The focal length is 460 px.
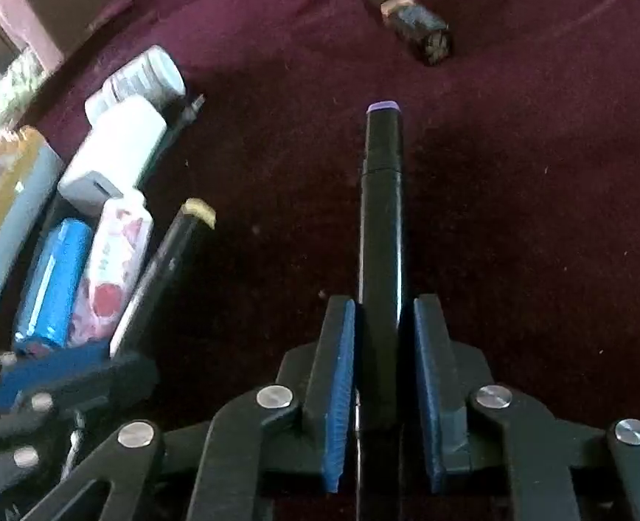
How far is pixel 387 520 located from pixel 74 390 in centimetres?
9.8

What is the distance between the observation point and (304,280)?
156 millimetres

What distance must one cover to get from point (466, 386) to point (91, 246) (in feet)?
0.614

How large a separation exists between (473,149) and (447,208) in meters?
0.026

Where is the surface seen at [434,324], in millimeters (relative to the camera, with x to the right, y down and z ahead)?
(26, 15, 103)

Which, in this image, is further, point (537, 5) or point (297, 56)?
point (297, 56)

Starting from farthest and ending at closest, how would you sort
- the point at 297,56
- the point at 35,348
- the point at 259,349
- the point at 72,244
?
the point at 297,56 > the point at 72,244 > the point at 35,348 > the point at 259,349

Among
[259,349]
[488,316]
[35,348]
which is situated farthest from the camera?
[35,348]

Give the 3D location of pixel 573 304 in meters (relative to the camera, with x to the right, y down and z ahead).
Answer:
(0.070, 0.014, 0.113)

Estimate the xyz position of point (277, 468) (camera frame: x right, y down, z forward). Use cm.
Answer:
(-0.8, 3.5, 7.1)

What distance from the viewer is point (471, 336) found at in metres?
0.122

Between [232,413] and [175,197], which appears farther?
[175,197]

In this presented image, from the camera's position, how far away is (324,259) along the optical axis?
0.156 metres

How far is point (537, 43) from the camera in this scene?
0.540 ft

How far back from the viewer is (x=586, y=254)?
11.7 centimetres

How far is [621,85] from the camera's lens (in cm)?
13.7

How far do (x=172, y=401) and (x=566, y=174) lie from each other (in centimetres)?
15.7

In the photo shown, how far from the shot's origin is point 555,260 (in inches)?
4.77

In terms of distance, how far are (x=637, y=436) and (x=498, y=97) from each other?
5.44 inches

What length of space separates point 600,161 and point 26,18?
1487 millimetres

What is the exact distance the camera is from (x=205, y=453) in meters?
0.070

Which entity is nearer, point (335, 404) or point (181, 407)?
point (335, 404)

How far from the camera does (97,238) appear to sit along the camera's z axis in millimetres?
191
